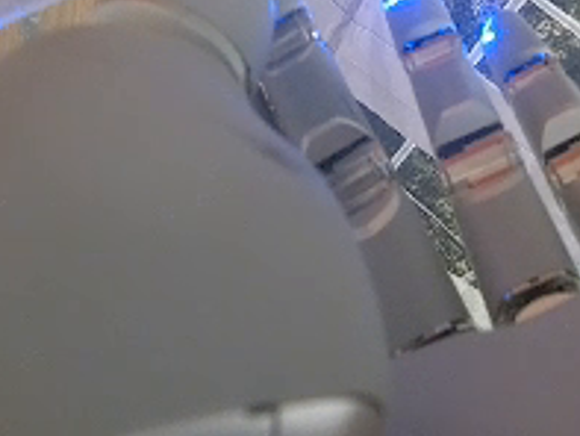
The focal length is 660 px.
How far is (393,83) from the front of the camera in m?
0.75

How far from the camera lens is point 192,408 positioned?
0.05 m

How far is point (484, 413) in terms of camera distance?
63 millimetres

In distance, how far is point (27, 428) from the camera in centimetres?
5.0

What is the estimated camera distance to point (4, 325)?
0.05 meters

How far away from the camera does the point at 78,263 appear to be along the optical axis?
56 mm

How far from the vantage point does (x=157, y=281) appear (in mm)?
56

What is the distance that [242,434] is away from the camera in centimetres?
5.2
